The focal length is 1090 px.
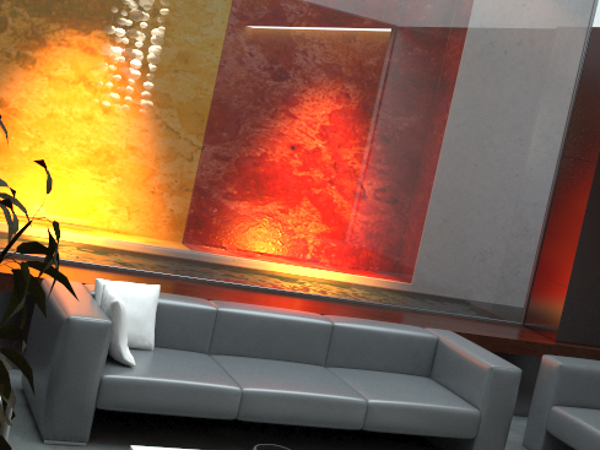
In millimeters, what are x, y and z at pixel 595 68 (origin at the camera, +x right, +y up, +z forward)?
(2264, 1203, 8169)

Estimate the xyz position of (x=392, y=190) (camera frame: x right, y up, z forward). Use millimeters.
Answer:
(676, 252, 7951)

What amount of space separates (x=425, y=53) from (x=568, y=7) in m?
1.28

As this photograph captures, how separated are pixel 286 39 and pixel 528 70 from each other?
1.96 meters

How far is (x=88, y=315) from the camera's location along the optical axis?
5.57 m

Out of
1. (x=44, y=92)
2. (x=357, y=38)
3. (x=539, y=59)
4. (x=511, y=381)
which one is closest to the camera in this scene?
(x=511, y=381)

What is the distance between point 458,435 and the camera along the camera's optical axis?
6403 mm

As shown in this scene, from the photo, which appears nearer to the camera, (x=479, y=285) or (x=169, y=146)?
(x=169, y=146)

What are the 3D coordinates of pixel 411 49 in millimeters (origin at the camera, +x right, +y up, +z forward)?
(808, 1270, 7813)

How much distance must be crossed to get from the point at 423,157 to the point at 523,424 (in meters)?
2.09

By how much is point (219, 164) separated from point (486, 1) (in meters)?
2.35

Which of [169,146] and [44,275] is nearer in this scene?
[44,275]

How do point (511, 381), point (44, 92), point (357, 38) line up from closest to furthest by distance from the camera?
point (511, 381) → point (44, 92) → point (357, 38)

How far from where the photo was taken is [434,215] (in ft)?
26.6

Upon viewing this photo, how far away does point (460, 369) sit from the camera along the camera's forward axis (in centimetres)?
671

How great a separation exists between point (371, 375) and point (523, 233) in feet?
7.59

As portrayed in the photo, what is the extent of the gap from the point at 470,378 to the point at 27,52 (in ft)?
11.2

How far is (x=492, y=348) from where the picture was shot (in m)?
7.81

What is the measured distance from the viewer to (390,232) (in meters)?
8.00

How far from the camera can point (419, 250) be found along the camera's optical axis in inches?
319

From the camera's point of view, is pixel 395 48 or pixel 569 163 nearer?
pixel 395 48

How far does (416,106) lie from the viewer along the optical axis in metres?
7.90

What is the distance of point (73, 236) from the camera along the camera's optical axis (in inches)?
284
